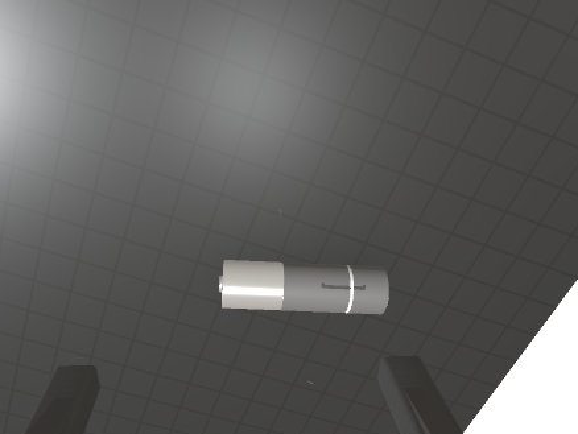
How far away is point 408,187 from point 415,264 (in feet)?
0.122

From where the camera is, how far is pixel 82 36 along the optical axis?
164 mm

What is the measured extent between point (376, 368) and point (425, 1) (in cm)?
16.5

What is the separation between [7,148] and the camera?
0.175 meters

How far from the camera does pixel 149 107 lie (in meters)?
0.176

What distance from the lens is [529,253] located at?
217mm

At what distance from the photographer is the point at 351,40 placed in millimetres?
176

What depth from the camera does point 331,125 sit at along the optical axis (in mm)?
186

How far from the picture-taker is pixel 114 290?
0.663ft

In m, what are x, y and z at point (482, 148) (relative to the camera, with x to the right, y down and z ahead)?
(0.078, -0.028, 0.197)

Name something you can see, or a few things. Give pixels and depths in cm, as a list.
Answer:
- battery [304, 286]: 18.9 cm

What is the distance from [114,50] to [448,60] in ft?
0.413

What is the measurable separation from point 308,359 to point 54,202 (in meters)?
0.141

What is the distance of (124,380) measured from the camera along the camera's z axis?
0.220m

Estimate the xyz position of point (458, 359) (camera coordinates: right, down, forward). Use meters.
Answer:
(0.085, 0.072, 0.235)
